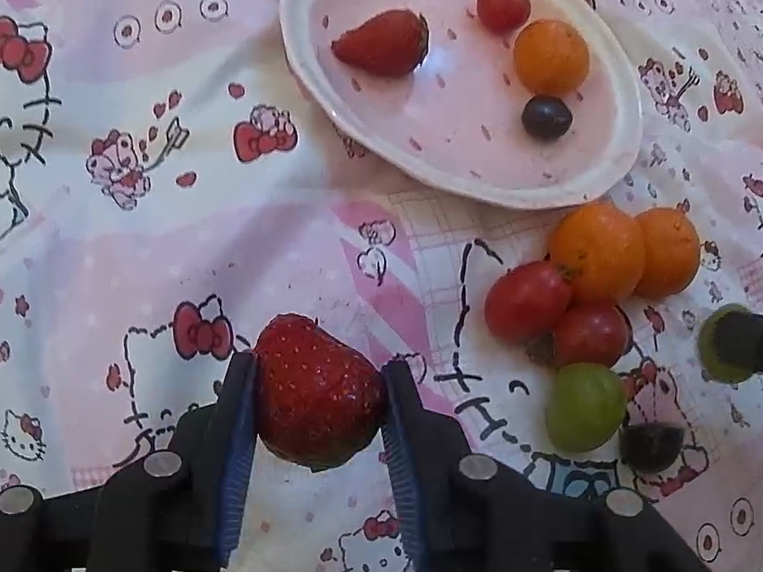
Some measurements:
Question: How wide must the gripper open to fit around the strawberry at (321,397)?
Answer: ~0.031 meters

Question: What's the depth of the dark grape at (544,118) in this frame?
Answer: ~0.223 meters

Question: Measure how far the cherry tomato at (525,302) and the dark grape at (544,118) are from each other.
Answer: ~0.103 meters

Question: At what distance from the camera does the strawberry at (321,397) appear?
Answer: ~0.101 meters

